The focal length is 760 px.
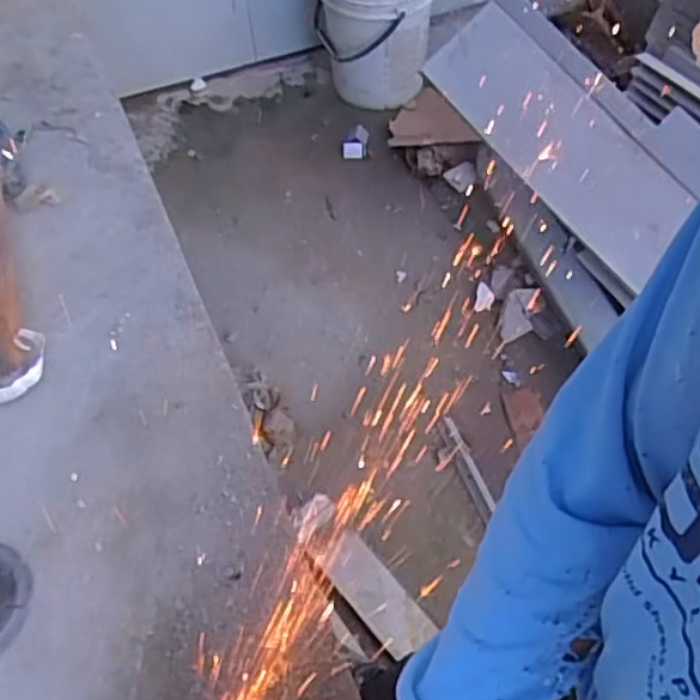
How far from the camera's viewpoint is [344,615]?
4.361 ft

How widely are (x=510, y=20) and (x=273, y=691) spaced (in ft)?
4.435

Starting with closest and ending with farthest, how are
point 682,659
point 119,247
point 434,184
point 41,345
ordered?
1. point 682,659
2. point 41,345
3. point 119,247
4. point 434,184

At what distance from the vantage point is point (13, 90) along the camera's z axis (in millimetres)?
969

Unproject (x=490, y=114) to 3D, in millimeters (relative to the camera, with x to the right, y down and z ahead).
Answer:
(295, -496, 1563)

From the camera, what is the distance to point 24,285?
2.575 ft

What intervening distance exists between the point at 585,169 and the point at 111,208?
3.153 feet

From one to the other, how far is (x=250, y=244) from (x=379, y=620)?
2.715 ft

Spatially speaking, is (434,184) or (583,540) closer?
(583,540)

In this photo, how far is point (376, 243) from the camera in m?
1.715

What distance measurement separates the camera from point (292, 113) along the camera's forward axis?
1.849 metres

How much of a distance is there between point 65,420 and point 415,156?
1.240 meters

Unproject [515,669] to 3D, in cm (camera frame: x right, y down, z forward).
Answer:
(9.3, 17.9, 42.2)

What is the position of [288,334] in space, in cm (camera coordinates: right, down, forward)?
(-12.5, -3.4, 159.9)

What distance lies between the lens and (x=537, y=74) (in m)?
1.460

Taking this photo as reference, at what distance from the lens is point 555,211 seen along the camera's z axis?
1504 mm

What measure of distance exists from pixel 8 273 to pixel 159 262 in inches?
5.74

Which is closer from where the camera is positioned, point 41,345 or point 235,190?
point 41,345

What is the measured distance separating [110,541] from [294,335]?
95.8cm

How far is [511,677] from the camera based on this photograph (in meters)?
0.422

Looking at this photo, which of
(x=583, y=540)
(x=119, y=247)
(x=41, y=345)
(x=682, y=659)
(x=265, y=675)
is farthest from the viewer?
(x=119, y=247)

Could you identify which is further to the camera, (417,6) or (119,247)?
(417,6)

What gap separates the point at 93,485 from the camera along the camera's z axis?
27.28 inches
